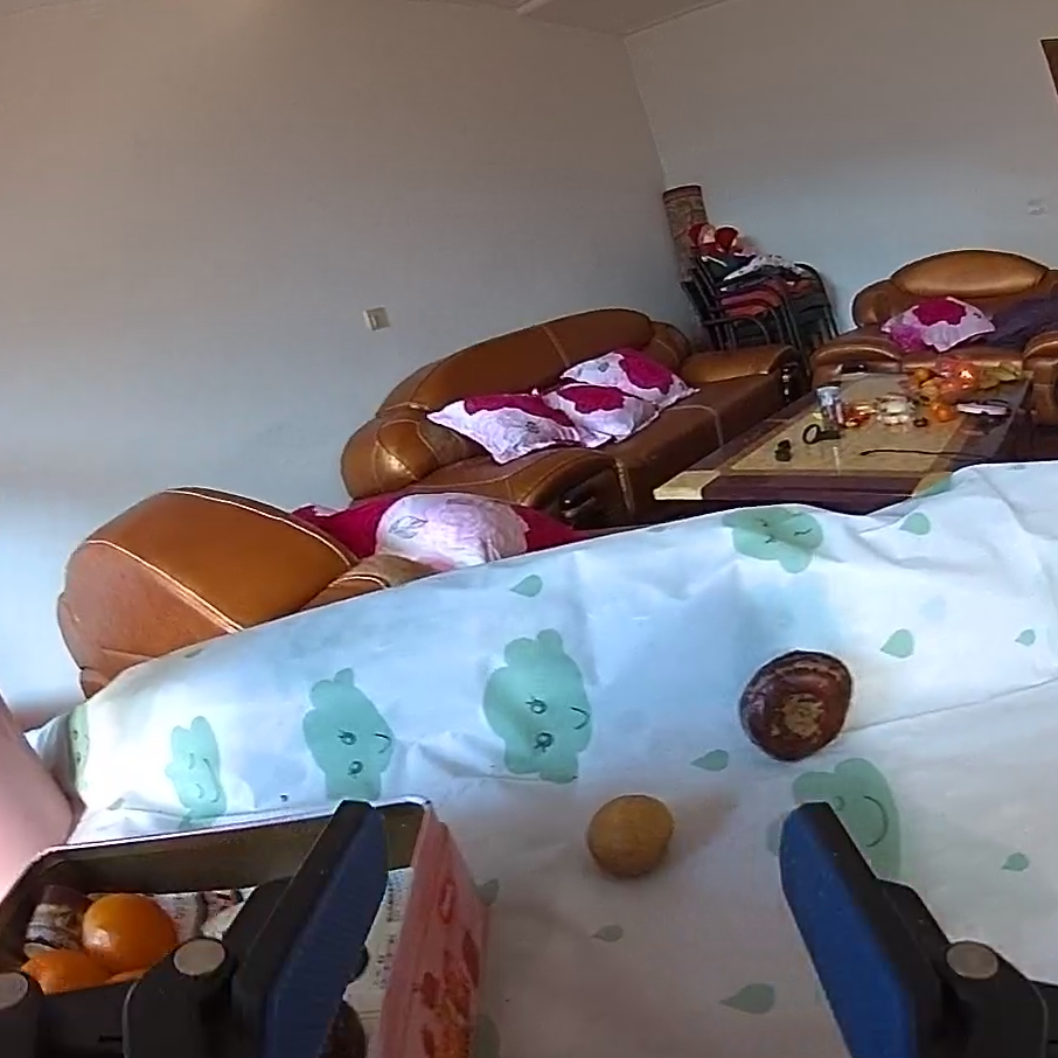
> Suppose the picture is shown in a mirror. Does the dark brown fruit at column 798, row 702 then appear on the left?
Yes
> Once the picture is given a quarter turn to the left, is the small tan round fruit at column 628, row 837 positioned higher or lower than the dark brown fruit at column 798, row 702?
Lower
